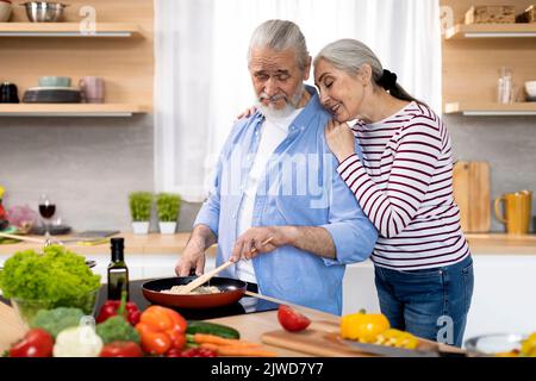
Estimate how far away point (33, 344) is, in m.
1.336
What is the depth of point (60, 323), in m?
1.446
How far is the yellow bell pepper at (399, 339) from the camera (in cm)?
139.2
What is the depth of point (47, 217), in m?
3.924
